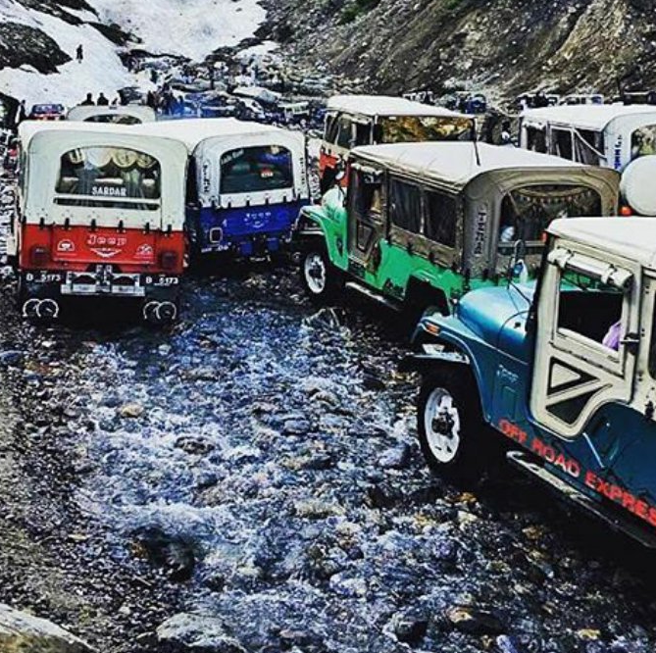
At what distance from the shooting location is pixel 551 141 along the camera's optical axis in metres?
17.9

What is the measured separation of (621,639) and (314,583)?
2.15 meters

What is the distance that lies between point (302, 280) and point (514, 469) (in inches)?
277

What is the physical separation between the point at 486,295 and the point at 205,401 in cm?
353

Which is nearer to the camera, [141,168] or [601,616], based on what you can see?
[601,616]

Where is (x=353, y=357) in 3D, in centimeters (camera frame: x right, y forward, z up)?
(31, 1268, -38)

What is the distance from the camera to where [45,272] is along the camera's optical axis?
12665 millimetres

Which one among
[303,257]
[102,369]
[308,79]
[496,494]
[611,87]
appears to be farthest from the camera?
[308,79]

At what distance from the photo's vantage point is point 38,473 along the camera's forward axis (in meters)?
8.84

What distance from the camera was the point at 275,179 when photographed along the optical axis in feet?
53.7

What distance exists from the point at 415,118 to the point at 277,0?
44.1 m

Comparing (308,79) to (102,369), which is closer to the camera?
(102,369)

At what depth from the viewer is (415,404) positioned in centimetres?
1113

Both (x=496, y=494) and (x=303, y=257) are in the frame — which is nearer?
(x=496, y=494)

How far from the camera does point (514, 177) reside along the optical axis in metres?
10.6

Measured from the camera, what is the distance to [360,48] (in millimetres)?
43241

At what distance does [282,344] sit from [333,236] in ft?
6.14

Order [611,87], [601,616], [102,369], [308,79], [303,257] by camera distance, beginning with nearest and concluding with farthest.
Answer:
[601,616]
[102,369]
[303,257]
[611,87]
[308,79]

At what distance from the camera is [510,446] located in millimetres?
8780

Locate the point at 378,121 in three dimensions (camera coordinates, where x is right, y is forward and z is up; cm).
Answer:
(95, 1884, 384)

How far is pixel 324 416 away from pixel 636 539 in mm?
4378

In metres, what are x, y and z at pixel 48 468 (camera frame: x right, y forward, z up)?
(-2.46, 9.00, -1.24)

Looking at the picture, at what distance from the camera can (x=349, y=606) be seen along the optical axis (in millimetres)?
7277
